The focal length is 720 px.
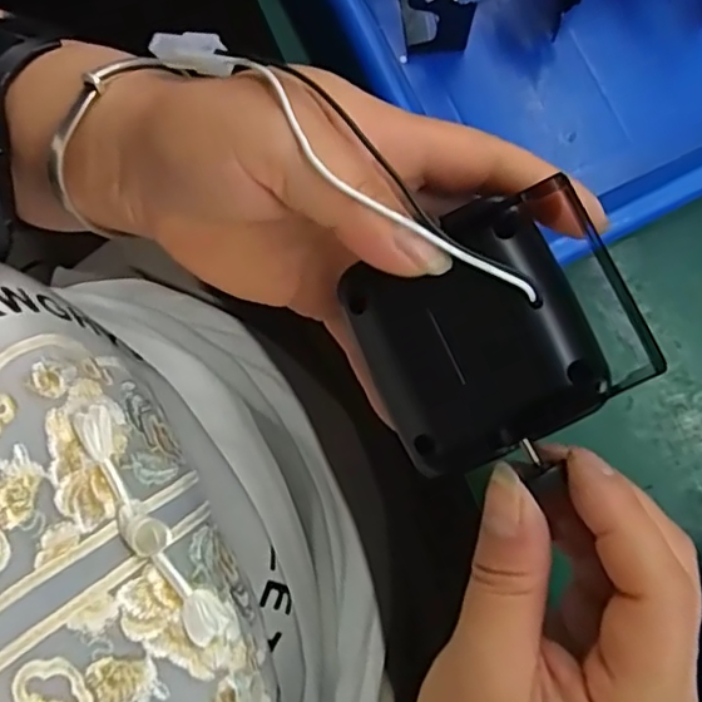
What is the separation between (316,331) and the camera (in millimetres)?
490

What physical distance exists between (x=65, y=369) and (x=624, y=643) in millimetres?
177

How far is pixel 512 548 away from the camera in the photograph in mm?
201

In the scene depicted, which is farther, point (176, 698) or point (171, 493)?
point (171, 493)

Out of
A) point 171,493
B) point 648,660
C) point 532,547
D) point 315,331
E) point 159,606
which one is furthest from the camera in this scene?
point 315,331

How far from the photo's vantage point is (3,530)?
20.2 centimetres

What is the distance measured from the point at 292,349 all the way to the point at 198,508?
0.24 meters

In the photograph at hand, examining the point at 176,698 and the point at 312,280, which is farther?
the point at 312,280

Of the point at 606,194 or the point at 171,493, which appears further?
the point at 606,194

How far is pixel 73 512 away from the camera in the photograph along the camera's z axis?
0.22m

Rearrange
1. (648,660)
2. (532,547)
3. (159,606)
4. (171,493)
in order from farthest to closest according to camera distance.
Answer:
(171,493) > (159,606) > (532,547) > (648,660)

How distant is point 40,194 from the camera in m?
0.24

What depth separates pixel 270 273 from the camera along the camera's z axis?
0.781ft

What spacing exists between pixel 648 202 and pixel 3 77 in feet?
0.75

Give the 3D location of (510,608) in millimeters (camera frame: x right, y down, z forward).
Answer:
(43, 67, 199)

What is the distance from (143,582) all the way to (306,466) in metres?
0.16

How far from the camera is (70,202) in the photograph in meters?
0.23

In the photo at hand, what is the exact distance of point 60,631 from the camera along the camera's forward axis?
205mm

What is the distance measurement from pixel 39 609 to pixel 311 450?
0.661 feet

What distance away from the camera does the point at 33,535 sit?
207 millimetres

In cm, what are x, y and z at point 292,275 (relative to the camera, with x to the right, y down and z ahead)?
(-1.9, -2.6, 23.8)

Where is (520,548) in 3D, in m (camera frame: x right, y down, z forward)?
(0.047, 0.052, 0.200)

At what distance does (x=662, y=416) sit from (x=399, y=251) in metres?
0.15
